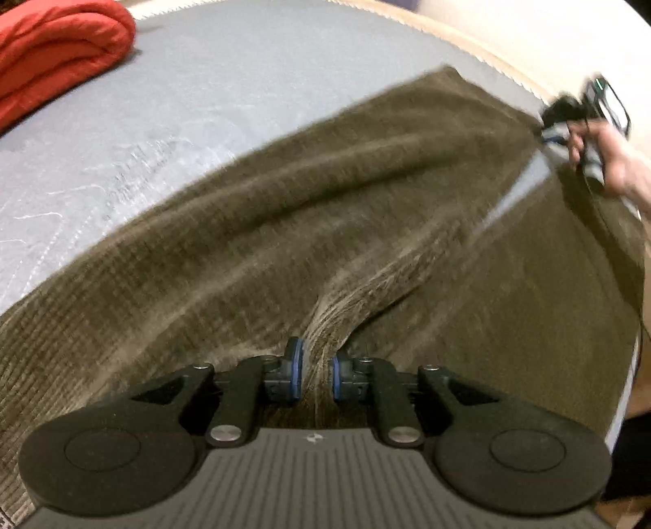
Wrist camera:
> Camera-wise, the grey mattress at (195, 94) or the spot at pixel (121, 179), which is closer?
The spot at pixel (121, 179).
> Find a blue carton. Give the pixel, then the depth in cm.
This photo doesn't show any blue carton.
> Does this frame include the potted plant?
No.
